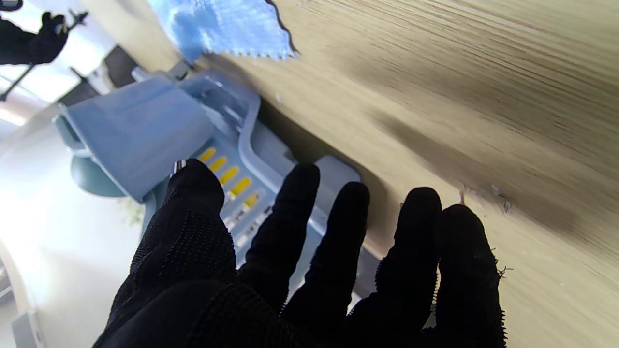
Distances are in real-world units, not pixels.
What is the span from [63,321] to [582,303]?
1008 millimetres

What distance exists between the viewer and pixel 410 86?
12.0 cm

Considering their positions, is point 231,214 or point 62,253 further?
point 62,253

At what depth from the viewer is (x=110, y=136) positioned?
0.230 metres

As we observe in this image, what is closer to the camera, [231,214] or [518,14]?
[518,14]

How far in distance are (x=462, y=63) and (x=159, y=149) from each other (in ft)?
0.798

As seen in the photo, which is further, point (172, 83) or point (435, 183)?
point (172, 83)

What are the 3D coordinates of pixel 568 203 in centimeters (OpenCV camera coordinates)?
(11.0, 1.0, 10.7)

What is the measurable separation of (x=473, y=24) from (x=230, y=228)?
215mm

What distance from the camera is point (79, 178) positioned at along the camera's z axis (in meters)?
0.332

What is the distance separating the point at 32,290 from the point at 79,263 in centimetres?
13.8

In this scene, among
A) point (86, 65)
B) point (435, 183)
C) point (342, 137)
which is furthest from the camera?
point (86, 65)

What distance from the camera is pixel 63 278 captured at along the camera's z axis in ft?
2.445

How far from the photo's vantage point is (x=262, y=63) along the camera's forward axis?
0.215m

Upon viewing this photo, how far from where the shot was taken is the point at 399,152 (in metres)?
0.171

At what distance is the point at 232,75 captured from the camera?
0.297 meters

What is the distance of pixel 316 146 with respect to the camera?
28.3 cm

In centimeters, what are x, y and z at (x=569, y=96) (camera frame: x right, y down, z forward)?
(8.0, -2.5, 7.7)

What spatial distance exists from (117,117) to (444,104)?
0.265 metres

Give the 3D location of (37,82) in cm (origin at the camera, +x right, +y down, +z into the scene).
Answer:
(-134.2, -49.2, 132.0)

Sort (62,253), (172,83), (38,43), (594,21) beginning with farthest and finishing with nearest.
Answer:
(62,253) > (38,43) > (172,83) > (594,21)

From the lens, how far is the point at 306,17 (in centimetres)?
13.3

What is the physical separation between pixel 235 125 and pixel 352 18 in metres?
0.297
